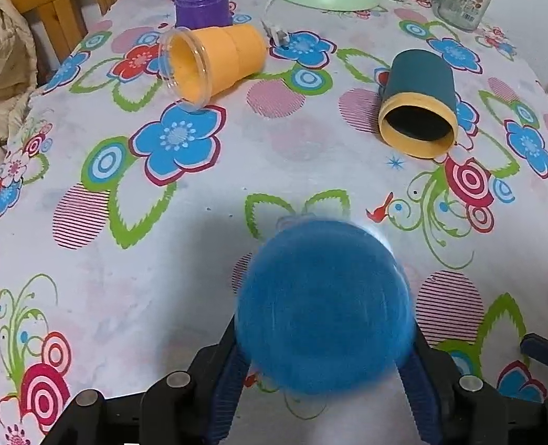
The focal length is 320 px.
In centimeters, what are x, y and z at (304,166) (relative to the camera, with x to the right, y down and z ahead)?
(2.4, -4.4, 25.0)

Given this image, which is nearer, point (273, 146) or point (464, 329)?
point (464, 329)

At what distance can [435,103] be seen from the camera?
21.2cm

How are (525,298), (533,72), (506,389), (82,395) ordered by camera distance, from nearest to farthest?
(82,395)
(506,389)
(525,298)
(533,72)

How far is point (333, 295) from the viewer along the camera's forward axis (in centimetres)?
8.8

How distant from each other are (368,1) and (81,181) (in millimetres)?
447

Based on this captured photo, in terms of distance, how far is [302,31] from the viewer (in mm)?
348

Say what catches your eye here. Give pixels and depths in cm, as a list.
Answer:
- orange cup (214, 60): 23.3 cm
- flowered tablecloth (221, 193): 23.7 cm
- blue cup (323, 307): 8.8 cm
- purple cup (202, 6): 24.8 cm

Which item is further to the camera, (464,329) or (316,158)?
(316,158)

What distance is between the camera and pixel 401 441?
157 mm

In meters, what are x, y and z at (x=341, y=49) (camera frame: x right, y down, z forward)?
(0.072, -0.202, 0.331)

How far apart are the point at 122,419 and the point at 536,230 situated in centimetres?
32.9

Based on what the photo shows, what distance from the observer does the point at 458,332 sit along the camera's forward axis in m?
0.189

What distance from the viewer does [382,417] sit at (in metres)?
0.165

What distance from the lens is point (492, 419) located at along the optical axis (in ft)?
0.172

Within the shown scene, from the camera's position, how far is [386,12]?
394 millimetres

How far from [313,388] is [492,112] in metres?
0.367

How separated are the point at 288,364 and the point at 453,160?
0.253 meters
